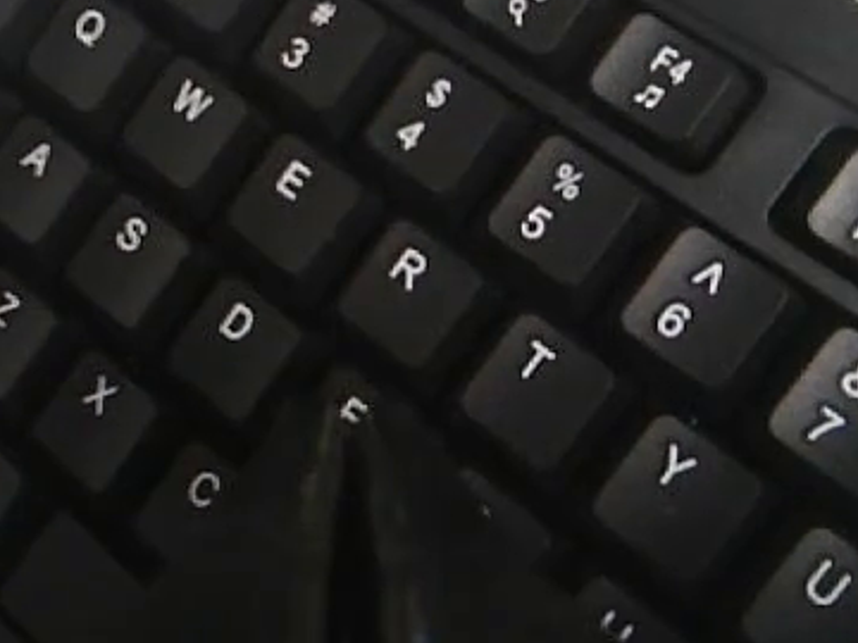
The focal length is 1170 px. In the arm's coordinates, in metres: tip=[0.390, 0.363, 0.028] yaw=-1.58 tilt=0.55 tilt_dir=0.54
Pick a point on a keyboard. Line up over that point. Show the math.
Keyboard: at (258, 75)
Going straight down, the gripper lands at: (398, 518)
Offset right in the image ≈ -0.021 m
Offset up in the image ≈ 0.056 m
Image right, in the arm's axes = (cos(yaw), sin(yaw)) = (cos(-1.58), sin(-1.58)) = (-0.009, -1.000)
Image up, in the arm's axes = (-sin(yaw), cos(yaw)) = (1.000, -0.009)
Move = offset right × image right + offset up × image up = -0.021 × (-0.009, -1.000) + 0.056 × (1.000, -0.009) = (0.056, 0.020) m
New position = tip + move = (0.390, 0.363) + (0.056, 0.020) = (0.446, 0.383) m
Distance to move = √(0.056² + 0.020²) = 0.059 m
Lined up to begin with (within 0.02 m)? 0.059 ≥ 0.02, so no
